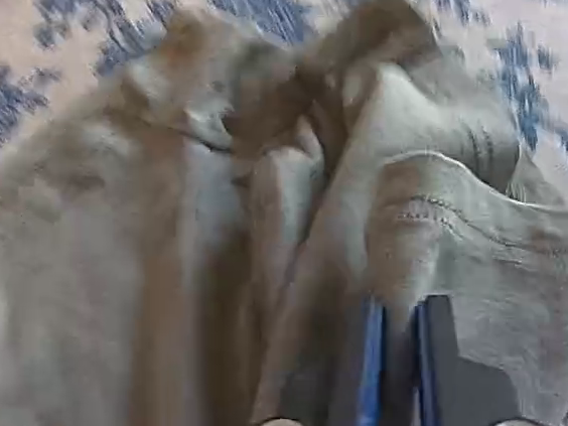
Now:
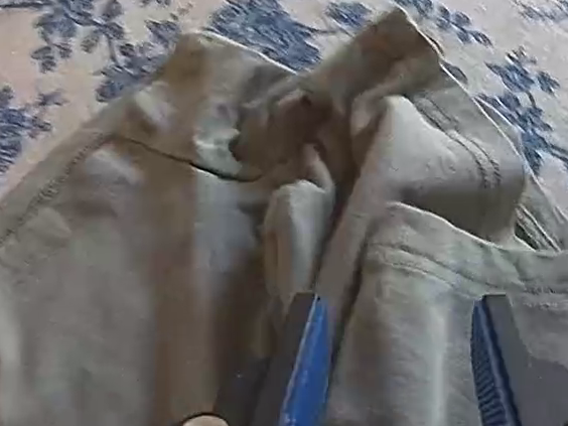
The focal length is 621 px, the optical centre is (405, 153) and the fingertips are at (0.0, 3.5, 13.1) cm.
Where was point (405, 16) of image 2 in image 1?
out of view
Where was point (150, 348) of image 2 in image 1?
[135, 318]
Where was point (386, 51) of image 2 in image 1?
[380, 24]
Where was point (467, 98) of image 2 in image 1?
[462, 71]
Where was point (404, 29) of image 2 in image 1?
[398, 2]
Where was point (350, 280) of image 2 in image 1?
[334, 250]
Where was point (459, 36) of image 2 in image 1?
[458, 14]
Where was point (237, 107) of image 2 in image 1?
[231, 81]
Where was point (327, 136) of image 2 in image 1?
[319, 108]
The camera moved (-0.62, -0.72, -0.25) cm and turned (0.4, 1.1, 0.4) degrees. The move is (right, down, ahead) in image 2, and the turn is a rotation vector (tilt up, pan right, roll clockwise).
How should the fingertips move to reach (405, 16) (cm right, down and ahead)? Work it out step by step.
Match in image 1: out of view, so can't triangulate
Depth by eye ≈ 19.9 cm
Right of the camera = (x − centre x) × depth ÷ focal length = (405 − 405) × 19.9 ÷ 621 = 0.0 cm
Down from the camera = (y − centre y) × depth ÷ focal length = (16 − 153) × 19.9 ÷ 621 = -4.4 cm
Offset = (right, down, depth) − fingertips = (0.0, -4.4, 19.9) − (0.0, 3.5, 13.1) = (0.0, -7.9, 6.8) cm
Between the fingers? no
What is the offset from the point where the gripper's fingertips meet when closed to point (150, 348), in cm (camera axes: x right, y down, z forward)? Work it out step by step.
Match in image 1: (135, 318)
Lens distortion: large, but it mostly cancels out here
Corrected for the turn = (135, 318) rotated by (-0.4, -1.1, -0.4) degrees = (121, 326)
Disparity in x = 121 − 150 = -29 px
Pixels from centre = 121 − 405 = -284 px
Depth = (focal length × move right − pixels from centre × move ahead) ÷ disparity = (621 × (-0.62) − (-284) × (-0.25)) ÷ (-29) = (-385.02 − 71) ÷ (-29) = -456.02 ÷ (-29) = 15.7 cm
Right of the camera ≈ -7.1 cm
Down from the camera ≈ 5.5 cm
Offset = (right, down, depth) − fingertips = (-7.1, 5.5, 15.7) − (0.0, 3.5, 13.1) = (-7.1, 2.0, 2.6) cm
Between the fingers? no
